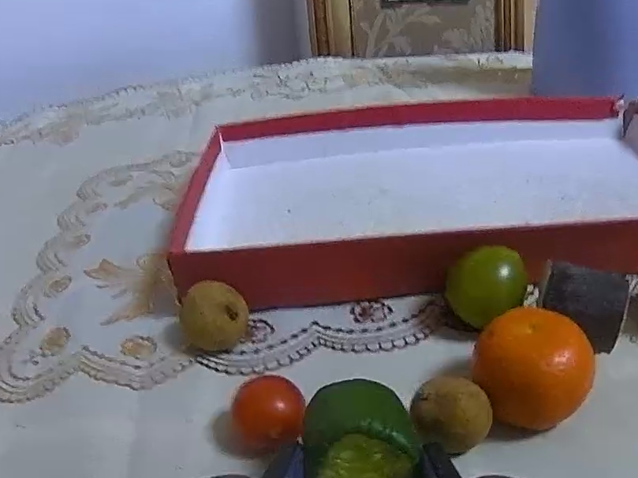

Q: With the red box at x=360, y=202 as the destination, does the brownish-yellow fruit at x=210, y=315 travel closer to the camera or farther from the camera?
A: farther
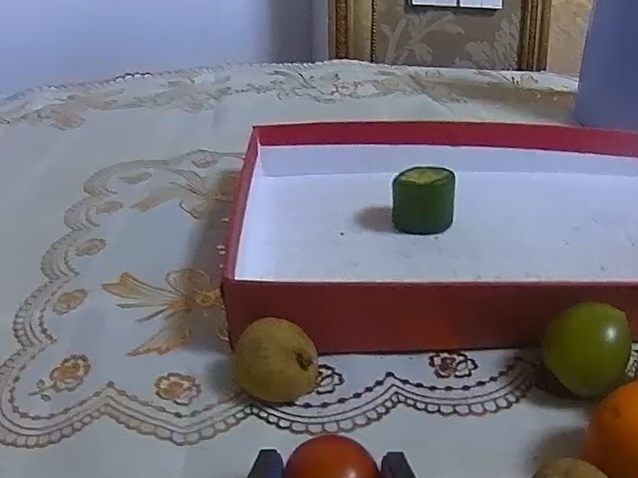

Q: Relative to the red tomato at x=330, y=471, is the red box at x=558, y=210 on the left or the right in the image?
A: right
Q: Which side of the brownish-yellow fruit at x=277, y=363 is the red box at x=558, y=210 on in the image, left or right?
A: right
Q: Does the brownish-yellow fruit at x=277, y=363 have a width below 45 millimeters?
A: yes
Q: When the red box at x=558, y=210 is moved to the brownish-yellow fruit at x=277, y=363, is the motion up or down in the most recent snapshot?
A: down
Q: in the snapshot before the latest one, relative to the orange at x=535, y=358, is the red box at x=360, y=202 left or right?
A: left
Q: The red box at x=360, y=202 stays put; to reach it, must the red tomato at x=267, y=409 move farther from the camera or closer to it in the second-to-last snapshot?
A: farther
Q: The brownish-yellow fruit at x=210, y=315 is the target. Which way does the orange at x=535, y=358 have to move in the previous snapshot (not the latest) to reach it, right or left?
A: left
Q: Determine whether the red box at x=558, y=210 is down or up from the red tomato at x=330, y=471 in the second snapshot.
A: up
